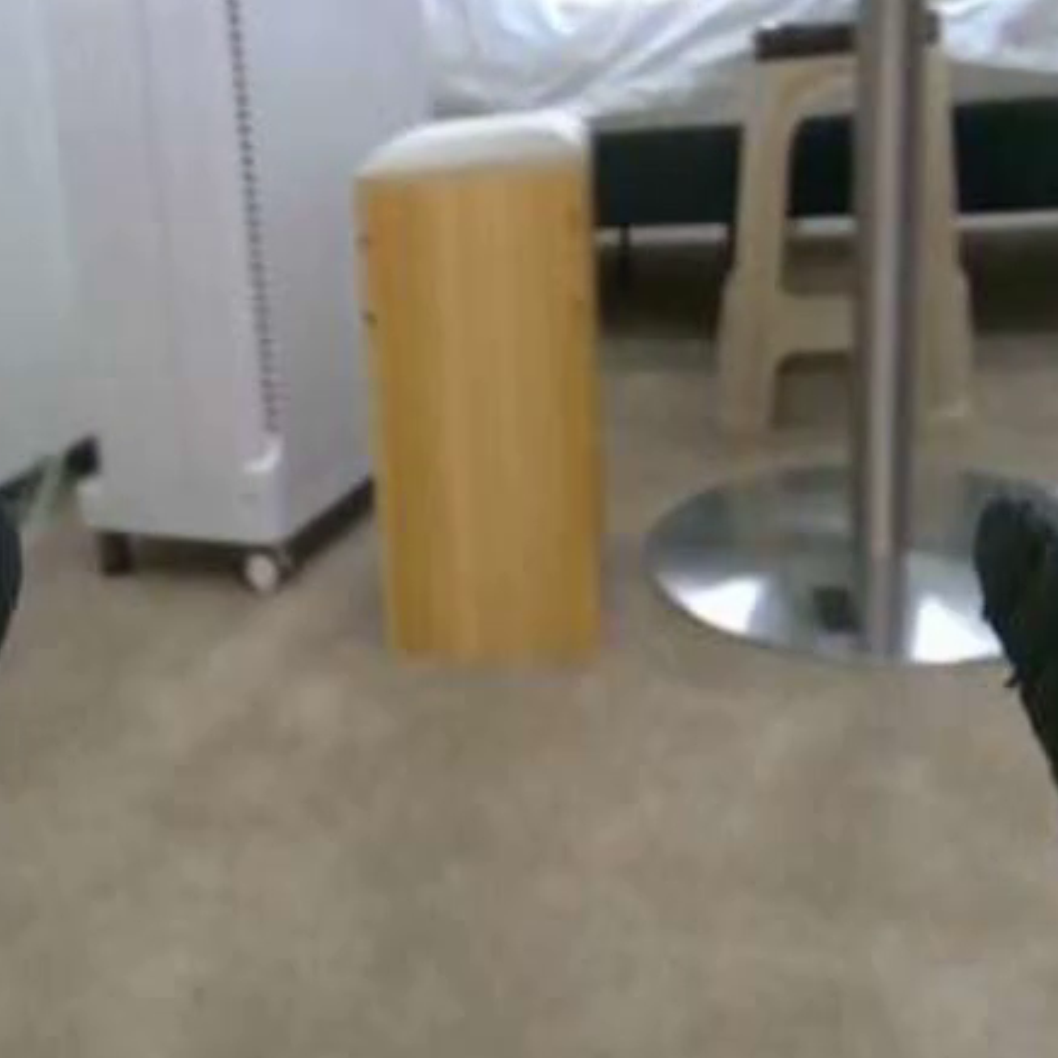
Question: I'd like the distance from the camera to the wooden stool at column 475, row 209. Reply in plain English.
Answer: About 1.19m from the camera.

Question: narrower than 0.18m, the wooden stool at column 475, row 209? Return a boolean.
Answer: False

